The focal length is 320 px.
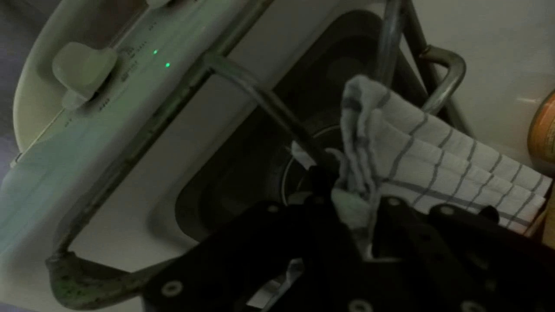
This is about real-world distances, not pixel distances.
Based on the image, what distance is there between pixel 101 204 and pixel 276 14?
147 mm

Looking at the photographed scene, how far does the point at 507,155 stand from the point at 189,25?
31.8 cm

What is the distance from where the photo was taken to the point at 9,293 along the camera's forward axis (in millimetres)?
182

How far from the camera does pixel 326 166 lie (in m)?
0.151

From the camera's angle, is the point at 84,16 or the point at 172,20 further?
the point at 84,16

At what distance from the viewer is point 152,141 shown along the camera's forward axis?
0.179 metres

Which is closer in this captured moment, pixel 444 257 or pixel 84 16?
pixel 444 257

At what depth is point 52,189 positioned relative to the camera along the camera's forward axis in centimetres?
17.8

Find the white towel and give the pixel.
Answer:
(433, 164)

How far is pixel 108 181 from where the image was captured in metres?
0.178

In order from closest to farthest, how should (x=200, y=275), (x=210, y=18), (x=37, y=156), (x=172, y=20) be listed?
(x=200, y=275) → (x=210, y=18) → (x=172, y=20) → (x=37, y=156)

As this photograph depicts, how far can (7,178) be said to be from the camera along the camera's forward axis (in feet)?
0.819

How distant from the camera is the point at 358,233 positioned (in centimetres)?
13.4

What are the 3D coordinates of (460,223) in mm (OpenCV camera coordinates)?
(64, 24, 113)

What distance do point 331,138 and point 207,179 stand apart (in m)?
0.100

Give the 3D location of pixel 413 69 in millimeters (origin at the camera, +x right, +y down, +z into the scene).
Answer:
(99, -65, 236)

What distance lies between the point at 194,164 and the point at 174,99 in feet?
0.158

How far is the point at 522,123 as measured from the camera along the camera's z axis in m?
0.305
